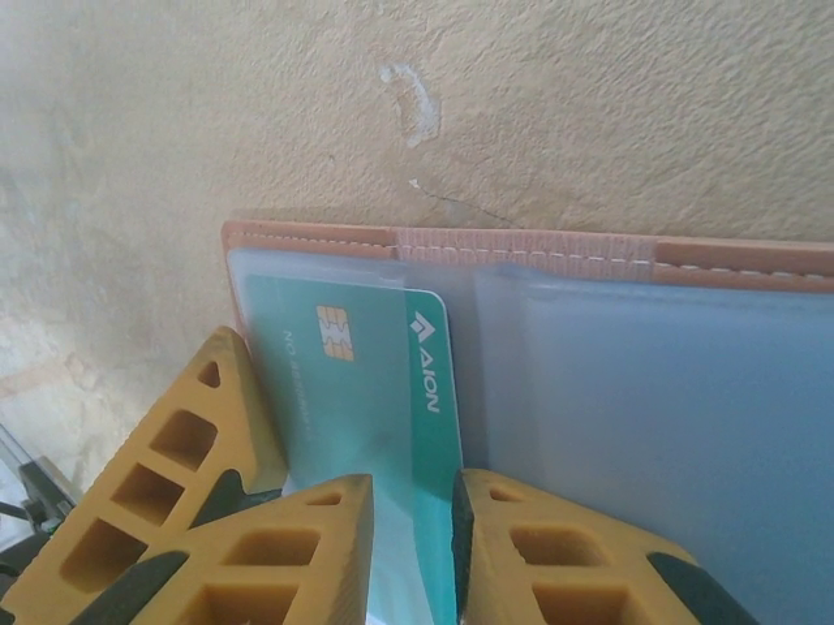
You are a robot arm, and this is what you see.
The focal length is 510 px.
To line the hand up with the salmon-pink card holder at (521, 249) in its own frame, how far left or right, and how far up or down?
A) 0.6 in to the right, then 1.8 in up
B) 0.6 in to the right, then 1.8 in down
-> A
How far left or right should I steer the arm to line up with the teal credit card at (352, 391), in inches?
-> 0.5 in to the left.
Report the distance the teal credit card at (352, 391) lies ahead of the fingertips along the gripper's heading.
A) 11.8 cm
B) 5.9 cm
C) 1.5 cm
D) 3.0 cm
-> C
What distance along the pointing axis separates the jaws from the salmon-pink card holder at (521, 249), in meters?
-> 0.008 m.
